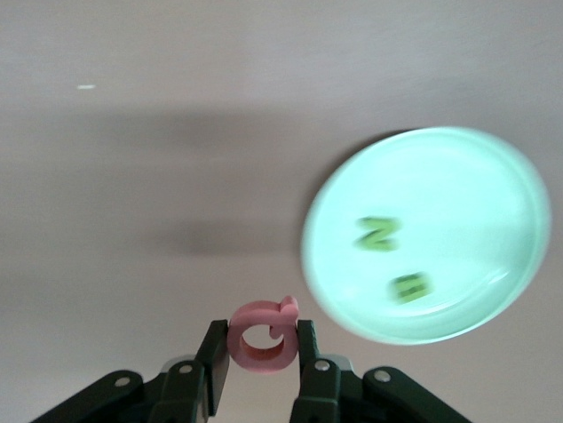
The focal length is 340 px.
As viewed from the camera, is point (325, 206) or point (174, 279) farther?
point (174, 279)

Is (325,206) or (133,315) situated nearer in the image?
(325,206)

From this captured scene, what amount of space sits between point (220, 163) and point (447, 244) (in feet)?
0.709

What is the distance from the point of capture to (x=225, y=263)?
32.6 cm

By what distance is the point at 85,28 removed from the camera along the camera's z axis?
26.4cm

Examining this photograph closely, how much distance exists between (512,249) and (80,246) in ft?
1.307

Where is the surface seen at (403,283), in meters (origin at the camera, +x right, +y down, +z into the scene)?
(0.116, 0.068, 0.324)

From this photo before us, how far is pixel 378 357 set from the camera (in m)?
0.357

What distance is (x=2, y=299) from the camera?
0.347 metres

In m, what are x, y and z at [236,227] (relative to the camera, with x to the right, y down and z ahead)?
(-0.041, 0.015, 0.315)

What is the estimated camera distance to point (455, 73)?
268 mm

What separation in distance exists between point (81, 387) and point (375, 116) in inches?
16.52

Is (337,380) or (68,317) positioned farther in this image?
(68,317)

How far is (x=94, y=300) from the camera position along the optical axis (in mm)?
343

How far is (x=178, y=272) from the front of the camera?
33.0cm

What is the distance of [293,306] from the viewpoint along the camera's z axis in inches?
5.78

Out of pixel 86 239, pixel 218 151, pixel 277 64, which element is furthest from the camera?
pixel 86 239

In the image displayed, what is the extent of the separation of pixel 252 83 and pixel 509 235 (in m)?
0.260

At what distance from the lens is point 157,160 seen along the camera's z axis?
296 millimetres

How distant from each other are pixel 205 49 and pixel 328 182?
0.145 meters

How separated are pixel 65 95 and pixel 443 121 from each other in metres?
0.311

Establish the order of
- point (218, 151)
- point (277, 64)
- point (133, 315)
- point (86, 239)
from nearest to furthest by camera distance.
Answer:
point (277, 64)
point (218, 151)
point (86, 239)
point (133, 315)

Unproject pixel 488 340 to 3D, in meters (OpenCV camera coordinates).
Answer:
(0.212, 0.132, 0.346)
